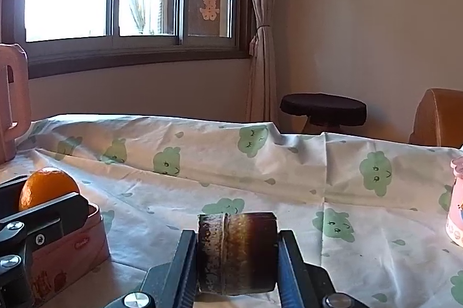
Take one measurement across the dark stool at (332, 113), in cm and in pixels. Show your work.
Real size ≈ 52.7 cm
Edges: (286, 113), (366, 113)
Size in pixels = 366 - 286 = 80 px
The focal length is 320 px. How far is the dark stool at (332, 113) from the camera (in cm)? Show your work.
Distance = focal length · real size / size in pixels = 320 · 52.7 / 80 = 210.8 cm
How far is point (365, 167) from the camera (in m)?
0.388
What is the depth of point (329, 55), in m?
2.351
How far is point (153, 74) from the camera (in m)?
1.658
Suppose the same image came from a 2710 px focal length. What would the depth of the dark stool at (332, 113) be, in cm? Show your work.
Distance = focal length · real size / size in pixels = 2710 · 52.7 / 80 = 1785.2 cm
